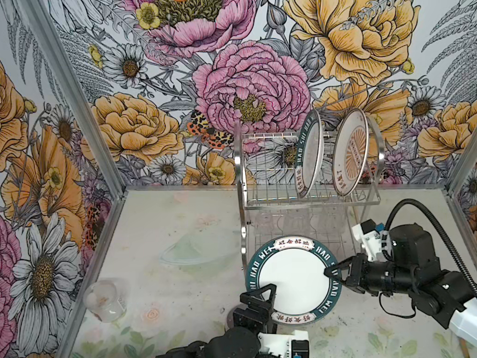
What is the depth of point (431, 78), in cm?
99.1
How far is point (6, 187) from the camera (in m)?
0.75
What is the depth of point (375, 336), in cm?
90.0
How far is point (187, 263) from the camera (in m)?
1.06
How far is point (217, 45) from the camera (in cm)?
91.8
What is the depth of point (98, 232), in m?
1.17
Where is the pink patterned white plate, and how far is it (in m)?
(348, 165), 0.859 m
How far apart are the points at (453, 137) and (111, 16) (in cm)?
104.9
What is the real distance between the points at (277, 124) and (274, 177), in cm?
22.3
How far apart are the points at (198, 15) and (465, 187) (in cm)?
101.6
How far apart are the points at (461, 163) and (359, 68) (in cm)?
51.5
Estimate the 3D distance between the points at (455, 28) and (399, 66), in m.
0.15
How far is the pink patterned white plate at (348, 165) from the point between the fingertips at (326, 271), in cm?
27.4
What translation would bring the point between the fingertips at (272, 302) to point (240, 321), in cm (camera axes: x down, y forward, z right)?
1.5, -8.4, -6.0
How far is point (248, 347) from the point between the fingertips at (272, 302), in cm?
20.1
